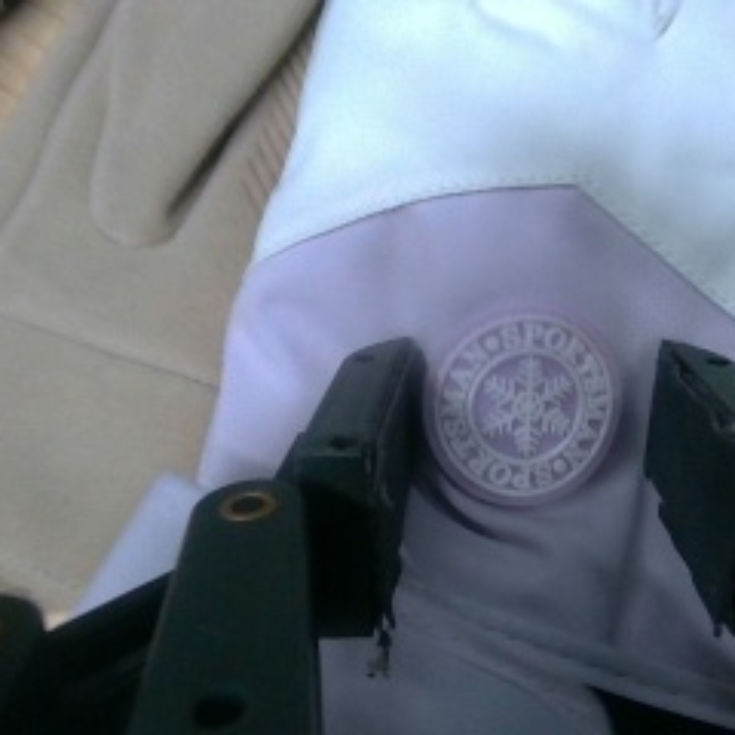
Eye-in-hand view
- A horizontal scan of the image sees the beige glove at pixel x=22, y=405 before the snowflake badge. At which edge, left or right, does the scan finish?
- Right.
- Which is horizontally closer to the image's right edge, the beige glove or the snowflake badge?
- The snowflake badge.
